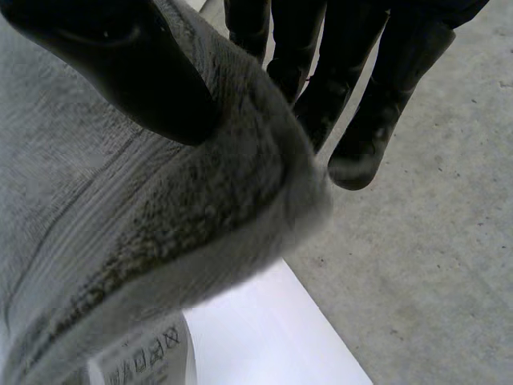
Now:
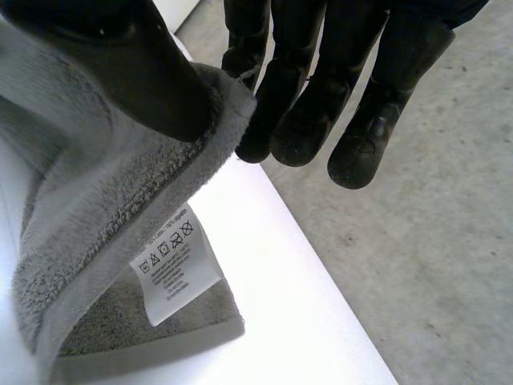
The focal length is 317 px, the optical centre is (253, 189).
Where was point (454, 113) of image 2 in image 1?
[397, 147]
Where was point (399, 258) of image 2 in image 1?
[364, 275]
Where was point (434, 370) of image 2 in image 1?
[401, 369]
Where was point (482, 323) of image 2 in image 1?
[435, 326]
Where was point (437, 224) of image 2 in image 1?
[392, 244]
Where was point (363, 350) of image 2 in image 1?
[339, 358]
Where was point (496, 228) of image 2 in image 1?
[439, 244]
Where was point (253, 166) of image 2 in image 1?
hidden
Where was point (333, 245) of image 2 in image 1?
[309, 266]
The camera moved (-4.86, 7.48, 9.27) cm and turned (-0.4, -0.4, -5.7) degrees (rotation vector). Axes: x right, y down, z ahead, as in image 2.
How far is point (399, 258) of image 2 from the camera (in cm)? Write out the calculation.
Same point in image 1: (364, 275)
Lens distortion: small
Without the rotation = (364, 275) rotated by (0.4, 0.4, 5.7) degrees = (357, 284)
Shift in x = 357 - 399 = -42 px
Pixels from centre = 357 - 253 = 104 px
Depth = (focal length × move right - pixels from centre × move ahead) / shift = (317 × (-4.86) - 104 × 9.27) / (-42) = (-1540.62 - 964.08) / (-42) = -2504.7 / (-42) = 59.6 cm
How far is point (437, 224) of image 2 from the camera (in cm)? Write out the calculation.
Same point in image 1: (392, 244)
Lens distortion: small
Without the rotation = (392, 244) rotated by (0.4, 0.4, 5.7) degrees = (388, 256)
Shift in x = 388 - 437 = -49 px
Pixels from centre = 388 - 253 = 135 px
Depth = (focal length × move right - pixels from centre × move ahead) / shift = (317 × (-4.86) - 135 × 9.27) / (-49) = (-1540.62 - 1251.45) / (-49) = -2792.07 / (-49) = 57.0 cm
